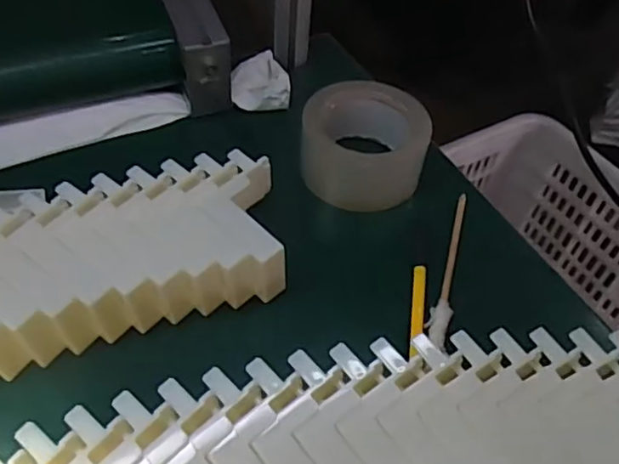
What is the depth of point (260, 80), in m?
0.592
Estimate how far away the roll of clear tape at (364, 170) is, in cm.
54.6
